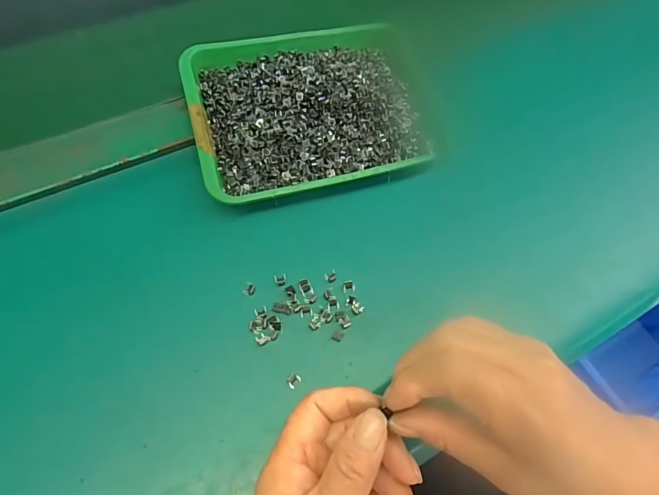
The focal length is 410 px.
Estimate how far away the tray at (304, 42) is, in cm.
36.6
